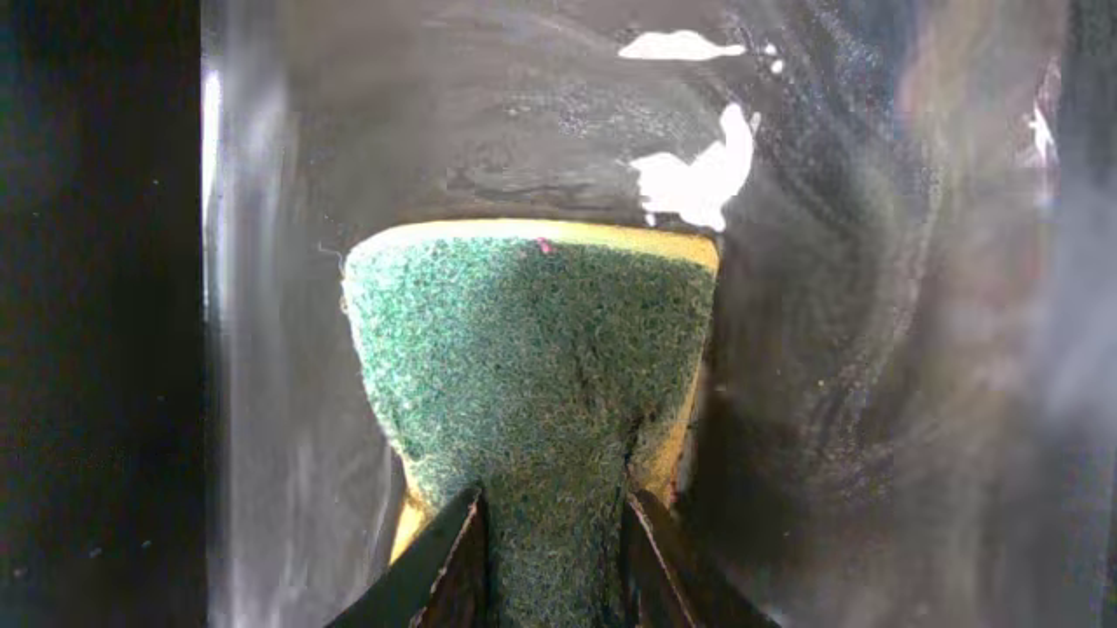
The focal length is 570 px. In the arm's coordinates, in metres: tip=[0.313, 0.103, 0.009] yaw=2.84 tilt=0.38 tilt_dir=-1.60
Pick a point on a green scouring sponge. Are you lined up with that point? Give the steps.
Green scouring sponge: at (531, 349)
Where the gripper would land: (552, 519)
Offset right in the image: about -0.004 m
Offset up in the image: about 0.028 m
Image right, in the arm's axes = (cos(yaw), sin(yaw)) = (cos(2.84), sin(2.84)) = (-0.955, 0.297)
Image up, in the arm's axes = (-sin(yaw), cos(yaw)) = (-0.297, -0.955)
Move = offset right * image right + offset up * image up = -0.004 * (-0.955, 0.297) + 0.028 * (-0.297, -0.955) = (-0.004, -0.028) m
Goal = tip + move = (0.313, 0.103) + (-0.004, -0.028) = (0.309, 0.075) m
Distance to move = sqrt((-0.004)^2 + (-0.028)^2) = 0.028 m
Lined up (within 0.02 m)? 0.028 >= 0.02, so no
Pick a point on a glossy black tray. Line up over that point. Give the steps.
Glossy black tray: at (875, 435)
Where the gripper would land: (552, 519)
Offset right in the image: about 0.057 m
Offset up in the image: about 0.011 m
Image right, in the arm's axes = (cos(yaw), sin(yaw)) = (cos(2.84), sin(2.84)) = (-0.955, 0.297)
Image up, in the arm's axes = (-sin(yaw), cos(yaw)) = (-0.297, -0.955)
Move = offset right * image right + offset up * image up = 0.057 * (-0.955, 0.297) + 0.011 * (-0.297, -0.955) = (-0.058, 0.006) m
Goal = tip + move = (0.313, 0.103) + (-0.058, 0.006) = (0.255, 0.109) m
Distance to move = sqrt((-0.058)^2 + 0.006^2) = 0.058 m
Lined up already (within 0.02 m)? 0.058 >= 0.02, so no
